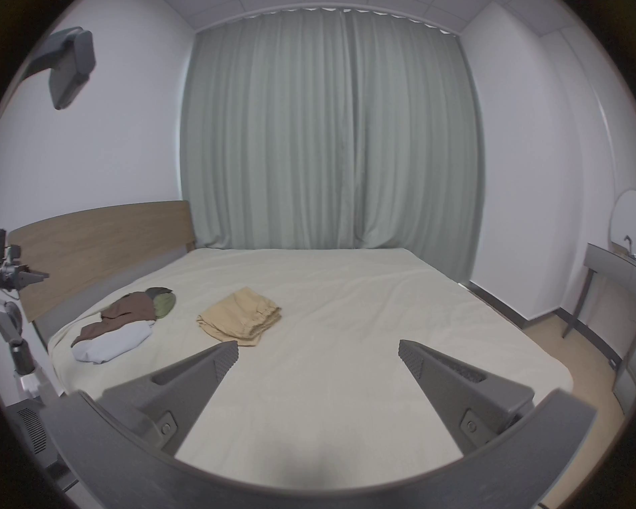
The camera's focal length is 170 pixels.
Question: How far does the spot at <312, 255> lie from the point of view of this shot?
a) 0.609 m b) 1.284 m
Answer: b

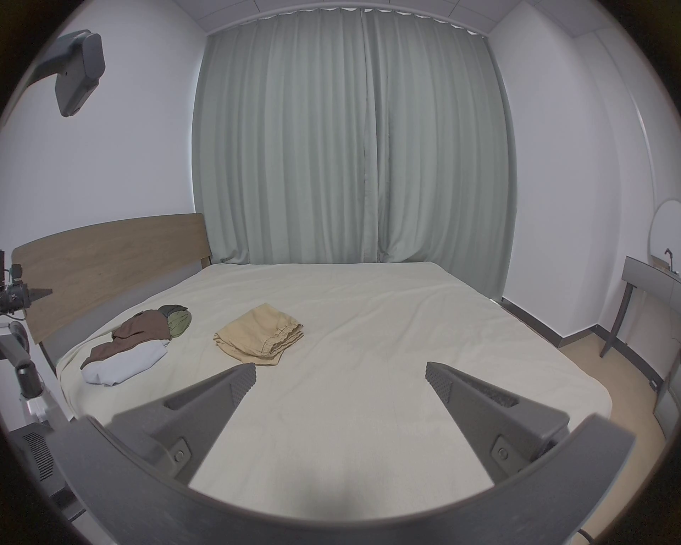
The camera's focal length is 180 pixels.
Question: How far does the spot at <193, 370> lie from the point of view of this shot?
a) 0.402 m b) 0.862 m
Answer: a

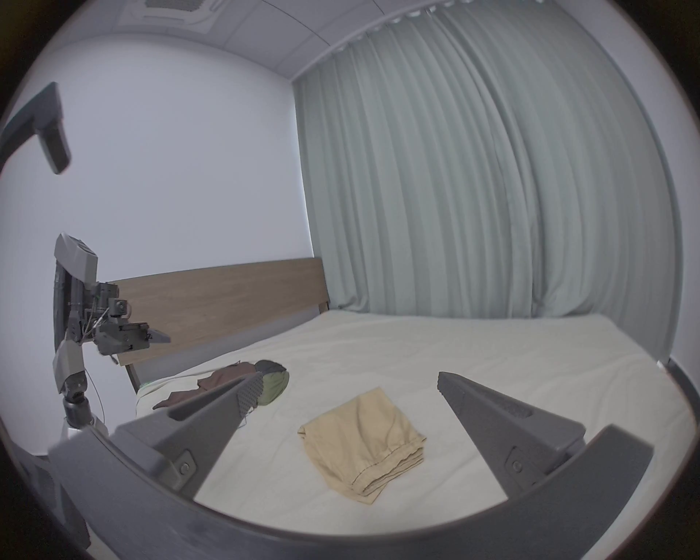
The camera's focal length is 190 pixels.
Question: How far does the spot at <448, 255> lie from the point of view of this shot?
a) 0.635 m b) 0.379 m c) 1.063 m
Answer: c

